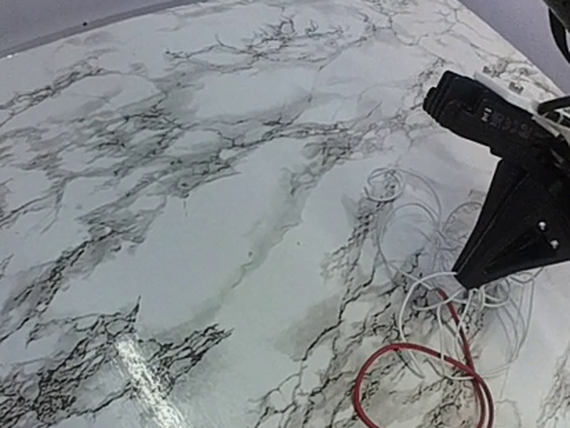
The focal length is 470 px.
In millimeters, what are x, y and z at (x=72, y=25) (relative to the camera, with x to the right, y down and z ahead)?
(-203, -188, 398)

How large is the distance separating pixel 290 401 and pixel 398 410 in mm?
68

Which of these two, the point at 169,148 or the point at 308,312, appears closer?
the point at 308,312

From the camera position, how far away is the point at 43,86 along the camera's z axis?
0.35m

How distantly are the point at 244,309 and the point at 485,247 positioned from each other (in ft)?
0.48

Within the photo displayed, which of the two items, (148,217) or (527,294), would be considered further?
(527,294)

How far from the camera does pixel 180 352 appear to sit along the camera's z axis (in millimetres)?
251

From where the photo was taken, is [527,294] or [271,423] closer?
[271,423]

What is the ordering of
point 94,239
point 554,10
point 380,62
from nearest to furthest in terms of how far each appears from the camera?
point 554,10 → point 94,239 → point 380,62

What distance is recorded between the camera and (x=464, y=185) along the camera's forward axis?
1.255ft

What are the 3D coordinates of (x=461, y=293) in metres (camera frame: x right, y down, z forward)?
(0.128, 0.055, 0.318)

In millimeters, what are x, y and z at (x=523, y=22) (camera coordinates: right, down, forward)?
(359, -295, 606)

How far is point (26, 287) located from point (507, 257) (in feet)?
0.97

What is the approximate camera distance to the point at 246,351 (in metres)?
0.26

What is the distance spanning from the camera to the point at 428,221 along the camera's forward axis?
349 mm

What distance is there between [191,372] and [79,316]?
74 millimetres

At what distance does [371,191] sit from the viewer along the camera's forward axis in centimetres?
35.3

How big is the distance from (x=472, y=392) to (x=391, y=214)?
5.60 inches

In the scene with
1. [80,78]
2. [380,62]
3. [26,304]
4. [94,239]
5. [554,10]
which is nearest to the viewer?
[554,10]

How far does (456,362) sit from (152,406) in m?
0.20

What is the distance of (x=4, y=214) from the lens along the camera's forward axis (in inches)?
10.80

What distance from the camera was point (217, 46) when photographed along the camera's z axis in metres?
0.42

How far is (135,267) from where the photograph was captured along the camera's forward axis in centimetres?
27.6
